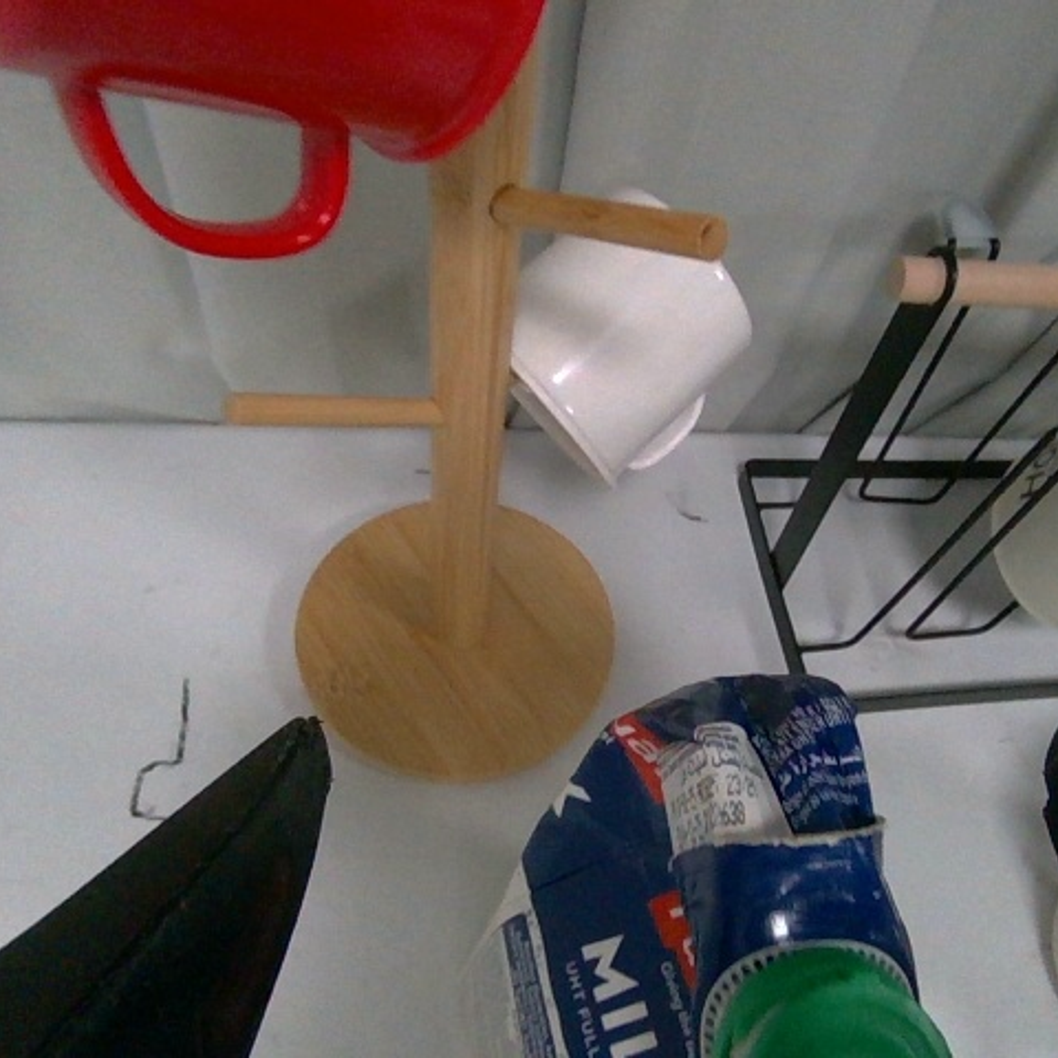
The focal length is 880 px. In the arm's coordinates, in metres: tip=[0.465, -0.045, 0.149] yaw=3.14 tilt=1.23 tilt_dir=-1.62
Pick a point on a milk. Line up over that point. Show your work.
Milk: at (757, 862)
Where the gripper would land: (541, 987)
Gap right in the picture ≈ 0.018 m
Gap up in the picture ≈ -0.005 m, ignoring height (the point only appears above the landing spot because of the viewpoint)
Picture right, in the arm's axes = (cos(yaw), sin(yaw)) = (cos(3.14), sin(3.14)) = (-1.000, 0.002)
Picture up, in the arm's axes = (-sin(yaw), cos(yaw)) = (-0.002, -1.000)
Move = gap right · picture right + gap up · picture up = 0.018 · (-1.000, 0.002) + (-0.005) · (-0.002, -1.000) = (-0.018, 0.005) m
Target = tip + move = (0.465, -0.045) + (-0.018, 0.005) = (0.447, -0.040) m
Length of the move = √((-0.018)² + 0.005²) = 0.019 m
Lined up already (within 0.02 m)? 0.019 < 0.02, so yes
